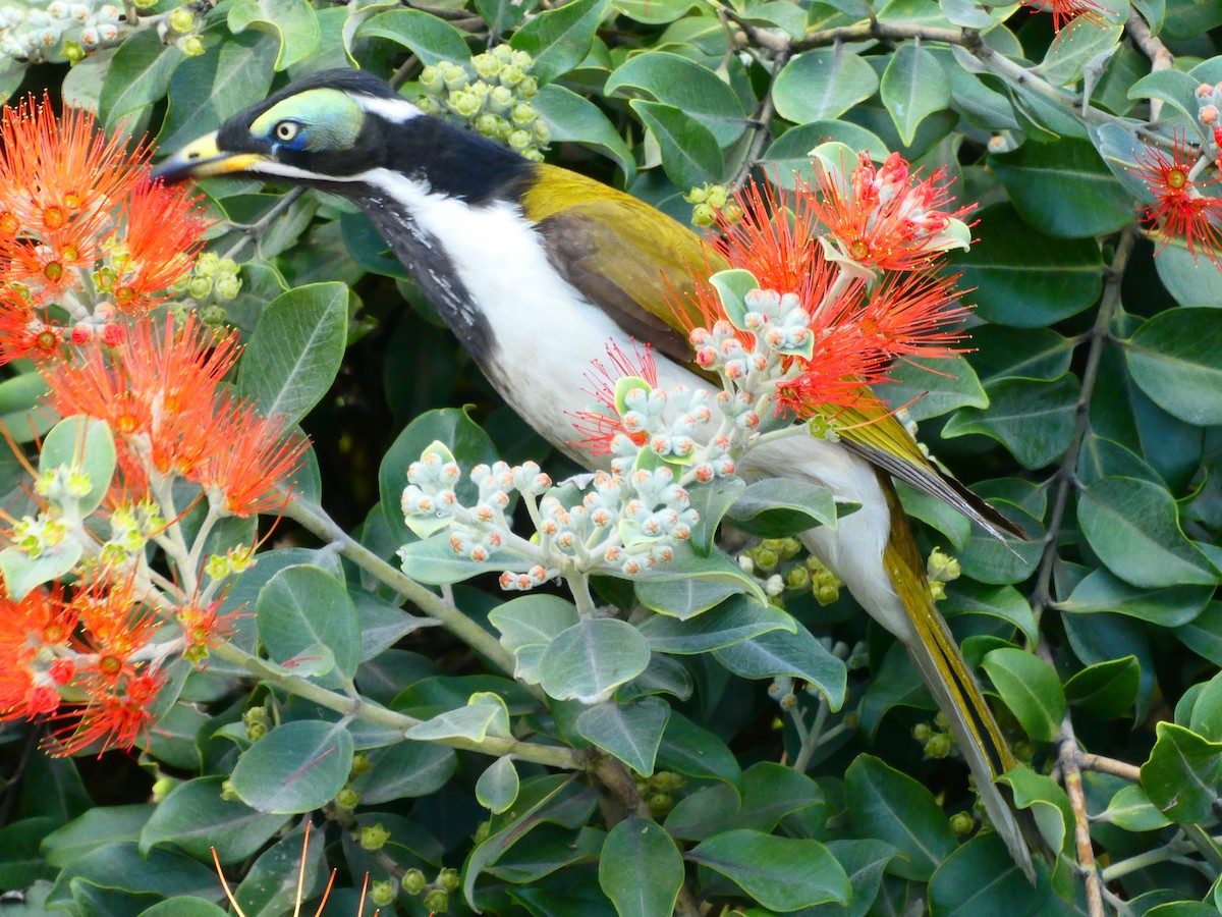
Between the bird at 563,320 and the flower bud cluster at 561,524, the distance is fourteen centimetres.
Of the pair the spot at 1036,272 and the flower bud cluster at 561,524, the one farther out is the spot at 1036,272.
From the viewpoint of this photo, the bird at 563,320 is fifty-six centimetres away.
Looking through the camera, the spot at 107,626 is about forty-two centimetres away.
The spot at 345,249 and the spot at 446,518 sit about nineteen centimetres from each other.
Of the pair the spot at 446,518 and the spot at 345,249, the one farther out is the spot at 345,249.
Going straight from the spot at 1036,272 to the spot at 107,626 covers twenty-nine centimetres.
